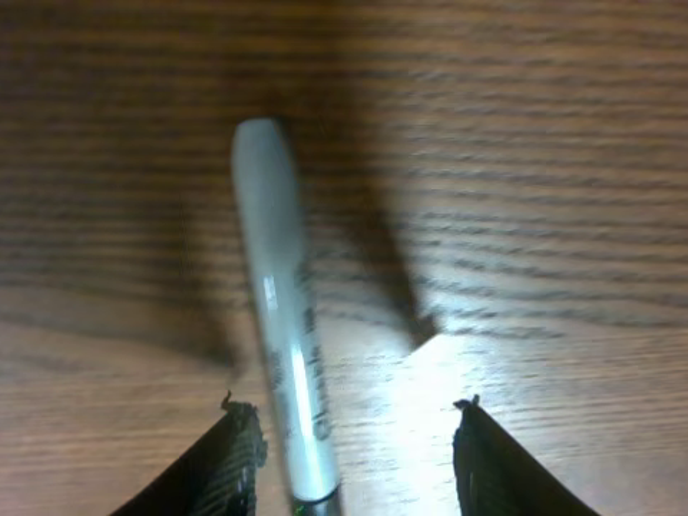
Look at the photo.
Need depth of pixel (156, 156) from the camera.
In this image, the depth of pixel (156, 156) is roughly 8.7 centimeters.
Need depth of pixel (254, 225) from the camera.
In this image, the depth of pixel (254, 225) is roughly 8.8 centimeters.
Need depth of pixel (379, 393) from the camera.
In this image, the depth of pixel (379, 393) is roughly 11.6 centimeters.
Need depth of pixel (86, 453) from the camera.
In this image, the depth of pixel (86, 453) is roughly 11.4 centimeters.
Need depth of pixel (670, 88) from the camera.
In this image, the depth of pixel (670, 88) is roughly 9.2 centimeters.
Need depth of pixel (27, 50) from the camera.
In this image, the depth of pixel (27, 50) is roughly 7.8 centimeters.
